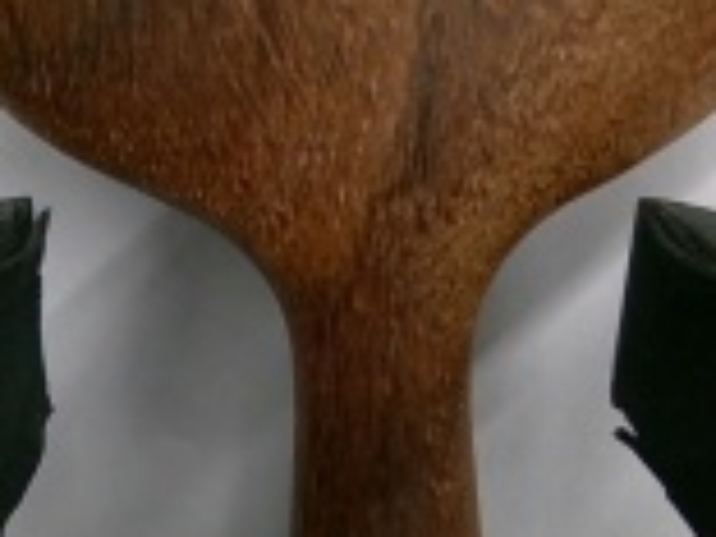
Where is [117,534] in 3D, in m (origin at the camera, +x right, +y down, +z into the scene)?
(-0.030, 0.033, 0.121)

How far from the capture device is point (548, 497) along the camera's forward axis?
0.419 feet

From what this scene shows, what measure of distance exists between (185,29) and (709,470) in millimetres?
60

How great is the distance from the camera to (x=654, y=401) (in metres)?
0.098

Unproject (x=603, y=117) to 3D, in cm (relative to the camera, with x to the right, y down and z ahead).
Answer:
(2.1, -1.3, 9.0)

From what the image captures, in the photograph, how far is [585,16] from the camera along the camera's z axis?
8.7 cm

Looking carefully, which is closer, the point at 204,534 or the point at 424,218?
the point at 424,218

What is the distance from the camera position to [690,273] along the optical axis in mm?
91

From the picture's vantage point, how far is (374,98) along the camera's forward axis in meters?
0.086

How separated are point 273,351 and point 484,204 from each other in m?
0.042

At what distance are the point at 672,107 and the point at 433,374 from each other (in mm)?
33

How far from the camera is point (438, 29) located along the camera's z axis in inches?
3.34

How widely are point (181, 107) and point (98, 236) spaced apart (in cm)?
3.8

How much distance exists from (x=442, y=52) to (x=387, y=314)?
0.024 m

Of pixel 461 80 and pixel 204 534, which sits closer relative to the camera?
pixel 461 80

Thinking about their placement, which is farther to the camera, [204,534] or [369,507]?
[204,534]

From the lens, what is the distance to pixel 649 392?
99mm

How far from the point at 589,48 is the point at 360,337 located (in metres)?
0.032

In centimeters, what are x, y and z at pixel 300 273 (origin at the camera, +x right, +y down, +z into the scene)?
(-0.5, 0.0, 9.1)

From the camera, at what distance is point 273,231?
0.090 metres

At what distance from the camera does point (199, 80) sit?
0.085 metres
